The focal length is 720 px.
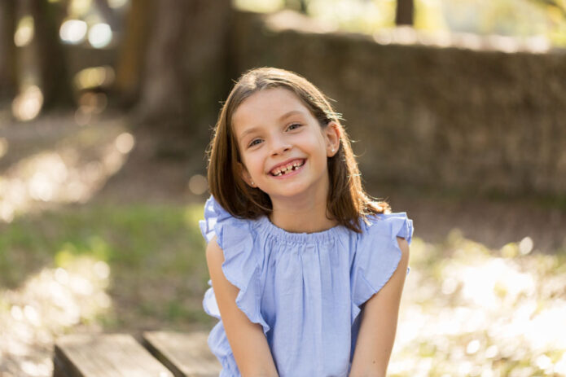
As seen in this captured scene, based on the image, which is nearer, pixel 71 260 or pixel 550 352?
pixel 550 352

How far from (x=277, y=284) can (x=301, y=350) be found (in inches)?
8.5

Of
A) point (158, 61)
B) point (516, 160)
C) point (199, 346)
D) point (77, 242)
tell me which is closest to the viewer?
point (199, 346)

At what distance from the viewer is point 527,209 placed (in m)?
7.38

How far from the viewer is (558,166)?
7.45 meters

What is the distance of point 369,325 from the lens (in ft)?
7.24

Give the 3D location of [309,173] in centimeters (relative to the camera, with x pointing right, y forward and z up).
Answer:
(8, 220, 4)

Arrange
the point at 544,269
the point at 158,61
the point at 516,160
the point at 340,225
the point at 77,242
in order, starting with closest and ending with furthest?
the point at 340,225 → the point at 544,269 → the point at 77,242 → the point at 516,160 → the point at 158,61

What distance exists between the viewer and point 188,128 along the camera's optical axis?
9.99 metres

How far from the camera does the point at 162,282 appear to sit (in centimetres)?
543

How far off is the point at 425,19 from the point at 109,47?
368 inches

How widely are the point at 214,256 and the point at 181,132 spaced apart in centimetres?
790

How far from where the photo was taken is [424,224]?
293 inches

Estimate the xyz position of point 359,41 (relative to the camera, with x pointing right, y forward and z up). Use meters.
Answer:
(0.90, 8.40, 1.73)

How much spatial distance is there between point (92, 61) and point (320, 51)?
13574mm

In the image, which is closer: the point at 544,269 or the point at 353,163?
the point at 353,163

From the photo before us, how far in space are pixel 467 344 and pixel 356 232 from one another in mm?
1483

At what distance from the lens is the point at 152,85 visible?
10.0 meters

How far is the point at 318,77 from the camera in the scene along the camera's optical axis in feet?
28.3

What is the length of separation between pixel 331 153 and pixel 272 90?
0.95 ft

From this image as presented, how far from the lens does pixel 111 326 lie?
15.0 ft

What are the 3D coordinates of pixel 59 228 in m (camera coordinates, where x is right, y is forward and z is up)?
(-2.07, 6.64, -0.37)
